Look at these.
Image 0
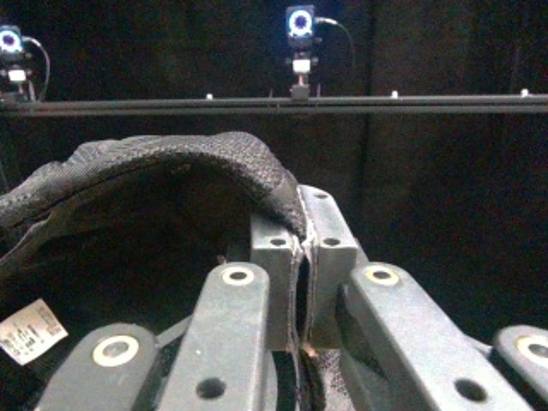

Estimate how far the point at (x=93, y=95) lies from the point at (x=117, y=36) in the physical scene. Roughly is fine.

203 mm.

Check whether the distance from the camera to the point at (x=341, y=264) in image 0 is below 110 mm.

Yes.

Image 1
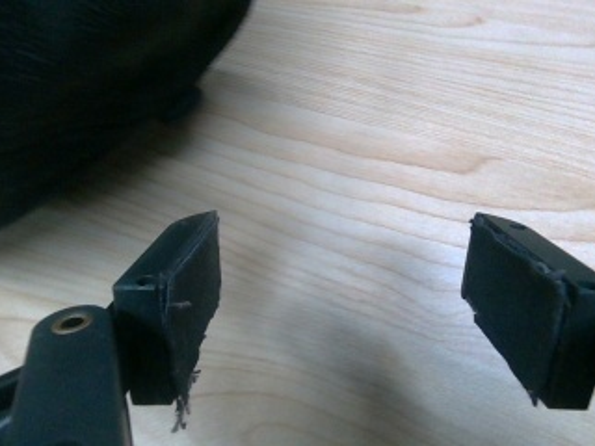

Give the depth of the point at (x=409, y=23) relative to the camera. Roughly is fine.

217 mm.

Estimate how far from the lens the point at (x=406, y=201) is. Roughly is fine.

160 mm.

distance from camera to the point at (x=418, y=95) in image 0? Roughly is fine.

1056 mm.

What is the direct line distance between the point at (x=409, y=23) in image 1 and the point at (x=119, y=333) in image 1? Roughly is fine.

217 mm.

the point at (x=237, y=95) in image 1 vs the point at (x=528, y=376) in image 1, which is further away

The point at (x=237, y=95) in image 1.

